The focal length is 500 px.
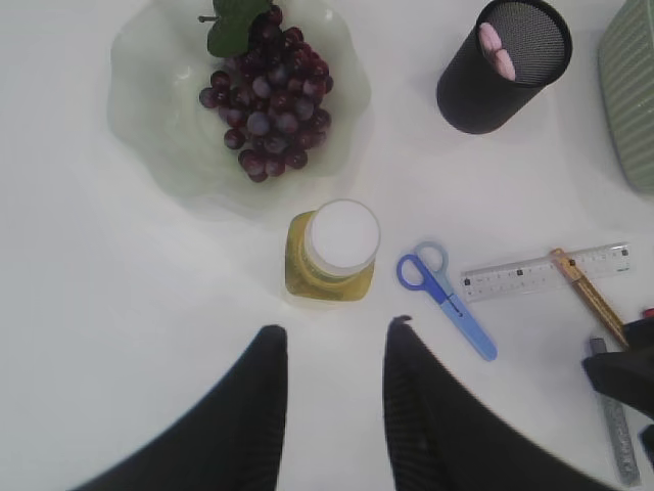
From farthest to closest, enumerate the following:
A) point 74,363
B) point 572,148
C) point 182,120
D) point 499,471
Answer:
point 572,148
point 182,120
point 74,363
point 499,471

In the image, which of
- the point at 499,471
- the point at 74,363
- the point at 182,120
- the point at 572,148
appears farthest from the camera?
the point at 572,148

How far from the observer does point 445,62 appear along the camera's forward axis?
516mm

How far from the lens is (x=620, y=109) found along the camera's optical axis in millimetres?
489

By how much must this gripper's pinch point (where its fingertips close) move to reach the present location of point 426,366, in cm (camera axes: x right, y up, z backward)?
(1.7, 0.6, 2.5)

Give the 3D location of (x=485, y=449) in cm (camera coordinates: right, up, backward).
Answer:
(2.2, -3.1, -7.0)

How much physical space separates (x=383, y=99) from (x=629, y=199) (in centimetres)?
26.5

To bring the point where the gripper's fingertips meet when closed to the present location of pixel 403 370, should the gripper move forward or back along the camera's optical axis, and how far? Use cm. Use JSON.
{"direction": "back", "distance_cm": 2.5}

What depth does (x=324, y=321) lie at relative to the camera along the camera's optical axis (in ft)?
1.50

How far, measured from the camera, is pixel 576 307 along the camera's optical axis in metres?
0.48

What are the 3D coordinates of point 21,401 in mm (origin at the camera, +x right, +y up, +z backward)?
(-256, -145, -424)

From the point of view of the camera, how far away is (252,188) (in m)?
0.44

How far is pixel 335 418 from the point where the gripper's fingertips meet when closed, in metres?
0.35

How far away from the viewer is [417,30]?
52.0 centimetres

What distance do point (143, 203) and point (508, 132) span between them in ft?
1.19

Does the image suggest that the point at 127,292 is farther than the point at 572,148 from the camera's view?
No

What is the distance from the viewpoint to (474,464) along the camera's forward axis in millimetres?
66

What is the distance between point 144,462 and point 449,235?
0.44 m

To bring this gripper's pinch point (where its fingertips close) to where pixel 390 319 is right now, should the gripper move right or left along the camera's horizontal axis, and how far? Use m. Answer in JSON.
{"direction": "right", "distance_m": 0.056}

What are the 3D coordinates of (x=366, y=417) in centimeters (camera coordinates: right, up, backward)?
(3.4, -16.6, -44.4)

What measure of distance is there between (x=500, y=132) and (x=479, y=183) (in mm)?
59

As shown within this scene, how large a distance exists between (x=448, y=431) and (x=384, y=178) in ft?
1.38

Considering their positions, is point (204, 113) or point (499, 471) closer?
point (499, 471)

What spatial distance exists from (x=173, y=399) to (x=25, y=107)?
0.30m

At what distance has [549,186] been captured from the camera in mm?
501

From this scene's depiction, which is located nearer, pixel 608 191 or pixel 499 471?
pixel 499 471

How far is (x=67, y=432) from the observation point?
42.3cm
